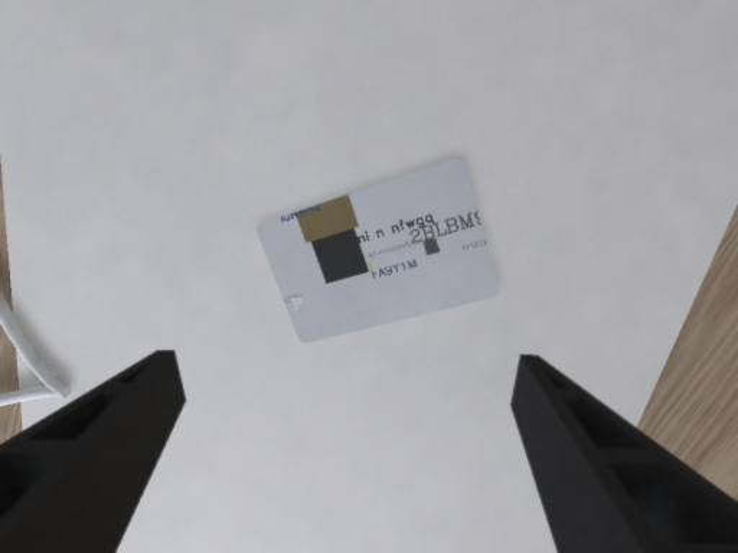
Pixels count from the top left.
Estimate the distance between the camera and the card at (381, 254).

about 17.1 cm

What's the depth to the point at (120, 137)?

about 18.1 cm

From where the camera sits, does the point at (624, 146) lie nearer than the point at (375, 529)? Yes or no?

yes

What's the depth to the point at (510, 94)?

about 14.7 cm

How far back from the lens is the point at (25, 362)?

about 22.8 cm

